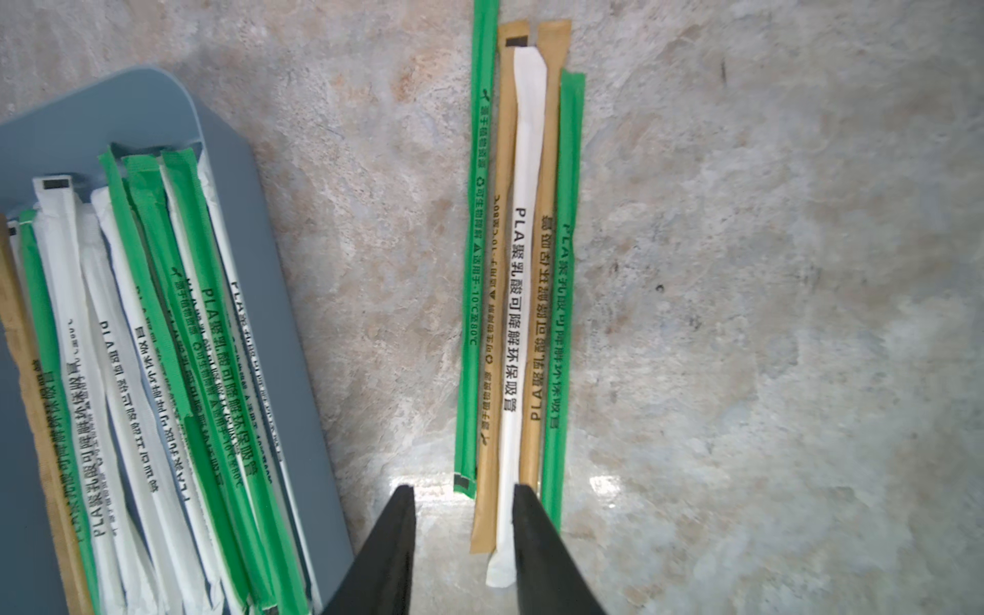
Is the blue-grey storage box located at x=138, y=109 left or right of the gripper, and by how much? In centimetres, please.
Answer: 15.6 centimetres left or so.
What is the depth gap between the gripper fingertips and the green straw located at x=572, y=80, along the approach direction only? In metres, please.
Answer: That'd be 0.128 metres.
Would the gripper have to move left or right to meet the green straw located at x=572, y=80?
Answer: Going by the photo, right.
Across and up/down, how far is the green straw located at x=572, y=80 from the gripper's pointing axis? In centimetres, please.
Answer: It's 4.3 centimetres right and 10.5 centimetres up.
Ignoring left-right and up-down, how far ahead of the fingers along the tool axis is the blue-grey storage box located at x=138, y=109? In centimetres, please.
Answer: Estimated 11.4 centimetres.
